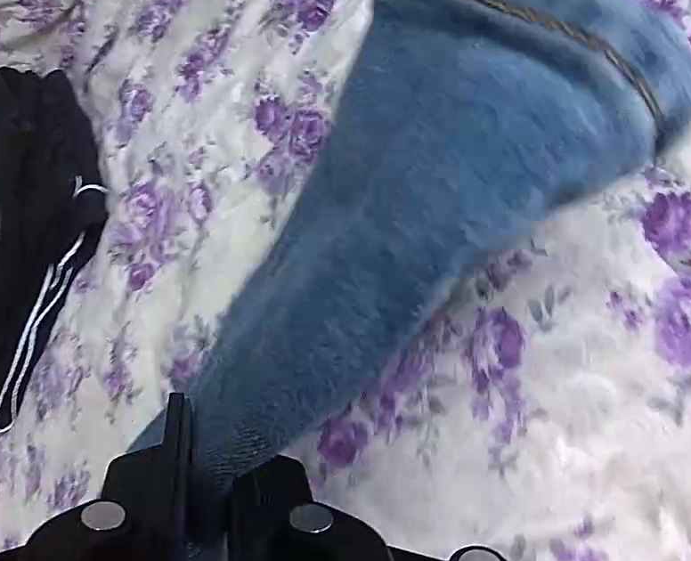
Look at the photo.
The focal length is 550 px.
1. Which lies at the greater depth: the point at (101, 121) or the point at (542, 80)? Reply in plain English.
Of the point at (101, 121) and the point at (542, 80), the more remote from the camera is the point at (101, 121).
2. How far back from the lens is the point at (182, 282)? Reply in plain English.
From the lens, the point at (182, 282) is about 24.7 centimetres away.
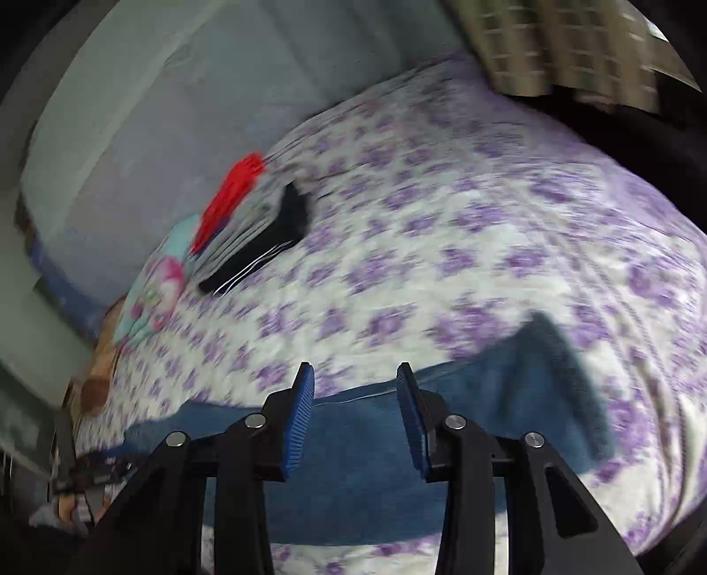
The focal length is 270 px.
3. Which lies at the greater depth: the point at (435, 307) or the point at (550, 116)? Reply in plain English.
Of the point at (435, 307) and the point at (550, 116), the more remote from the camera is the point at (550, 116).
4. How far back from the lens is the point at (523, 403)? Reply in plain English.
From the lens, the point at (523, 403) is about 15.4 centimetres away.
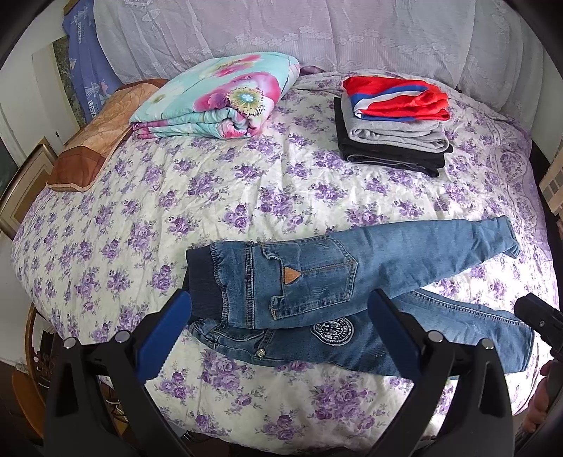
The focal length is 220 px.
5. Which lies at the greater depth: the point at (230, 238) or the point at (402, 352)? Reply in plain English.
Of the point at (230, 238) and the point at (402, 352), the more remote from the camera is the point at (230, 238).
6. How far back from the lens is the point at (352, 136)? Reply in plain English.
From the lens, the point at (352, 136) is about 39.4 centimetres away.
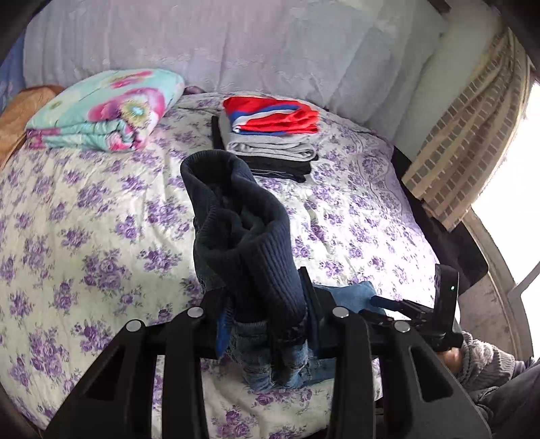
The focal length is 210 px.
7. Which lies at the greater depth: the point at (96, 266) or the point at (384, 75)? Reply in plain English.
Of the point at (96, 266) and the point at (384, 75), the more remote from the camera is the point at (384, 75).
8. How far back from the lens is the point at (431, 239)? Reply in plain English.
From the lens, the point at (431, 239) is about 66.6 centimetres away.
